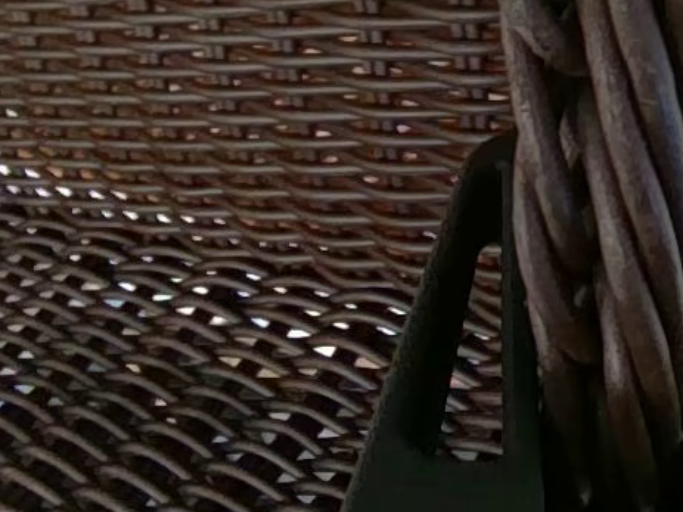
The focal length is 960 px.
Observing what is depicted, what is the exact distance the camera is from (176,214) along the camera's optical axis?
28.3 cm

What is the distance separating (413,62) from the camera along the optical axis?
0.24 m

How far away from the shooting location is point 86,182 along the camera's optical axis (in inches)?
11.53

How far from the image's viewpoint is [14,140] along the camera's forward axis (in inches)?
11.72

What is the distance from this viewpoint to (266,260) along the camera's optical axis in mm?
275

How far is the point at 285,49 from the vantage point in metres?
0.25

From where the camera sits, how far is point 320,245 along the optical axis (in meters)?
0.27

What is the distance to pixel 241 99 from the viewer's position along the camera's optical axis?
10.23 inches

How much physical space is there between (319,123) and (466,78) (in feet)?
0.14

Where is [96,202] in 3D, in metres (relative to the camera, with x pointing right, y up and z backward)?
(-0.071, 0.016, -0.294)

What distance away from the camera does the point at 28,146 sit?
11.67 inches

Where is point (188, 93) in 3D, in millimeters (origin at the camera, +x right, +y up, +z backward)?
(-41, 44, -266)

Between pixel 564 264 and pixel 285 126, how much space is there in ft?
0.54

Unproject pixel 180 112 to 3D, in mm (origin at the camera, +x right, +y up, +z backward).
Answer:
(-43, 40, -270)

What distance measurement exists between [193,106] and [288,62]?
0.108ft

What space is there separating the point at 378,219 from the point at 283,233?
0.097 ft
